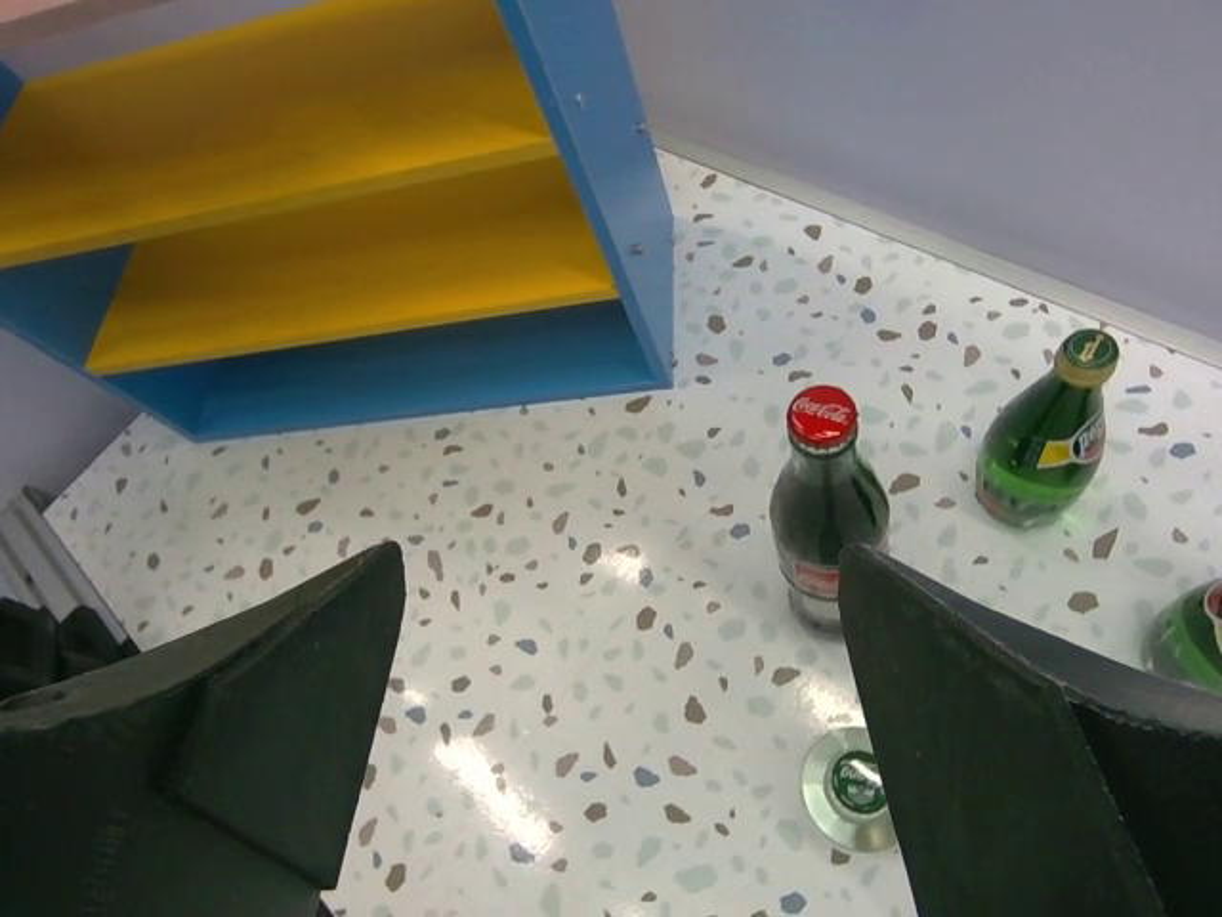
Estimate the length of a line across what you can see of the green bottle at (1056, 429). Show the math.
Real span: about 6.1 cm
Endpoints: (1016, 399), (1099, 461)
Span in the image = sqrt((1099 - 1016)^2 + (461 - 399)^2) = 104 px
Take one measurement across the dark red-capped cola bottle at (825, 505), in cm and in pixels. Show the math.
Real span: about 5.7 cm
Endpoints: (771, 498), (888, 515)
Span in the image = sqrt((888 - 771)^2 + (515 - 498)^2) = 118 px
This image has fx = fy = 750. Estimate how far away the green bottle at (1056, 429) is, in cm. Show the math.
Depth = focal length * real span / span in the image = 750 * 6.1 / 104 = 44.0 cm
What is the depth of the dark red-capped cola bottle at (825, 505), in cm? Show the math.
Depth = focal length * real span / span in the image = 750 * 5.7 / 118 = 36.2 cm
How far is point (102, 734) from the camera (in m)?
0.06
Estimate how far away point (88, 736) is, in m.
0.06
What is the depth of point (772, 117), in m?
0.67
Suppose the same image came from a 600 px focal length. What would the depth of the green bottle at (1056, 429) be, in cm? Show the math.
Depth = focal length * real span / span in the image = 600 * 6.1 / 104 = 35.2 cm
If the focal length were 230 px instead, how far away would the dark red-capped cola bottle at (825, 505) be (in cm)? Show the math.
Depth = focal length * real span / span in the image = 230 * 5.7 / 118 = 11.1 cm
